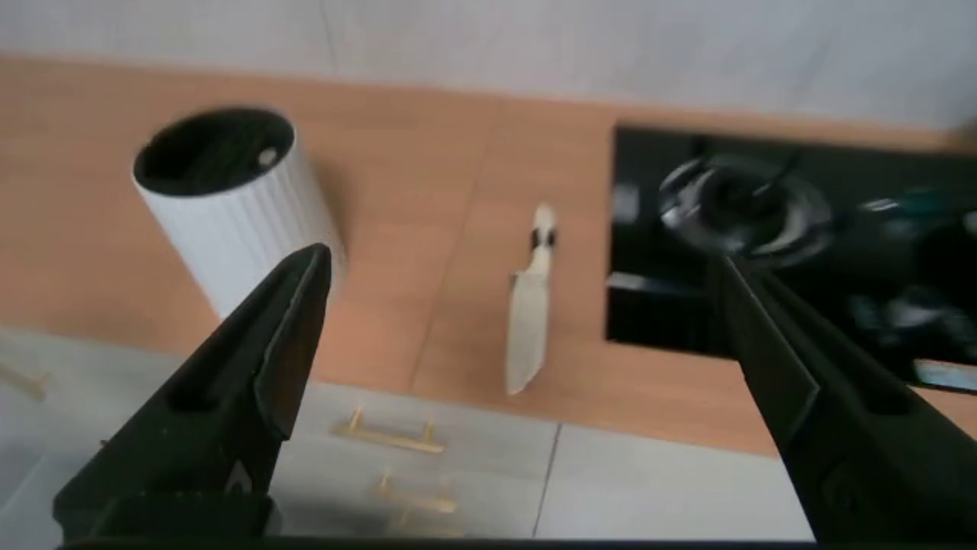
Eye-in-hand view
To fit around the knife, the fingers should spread 41 millimetres.
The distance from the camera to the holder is 401 millimetres.
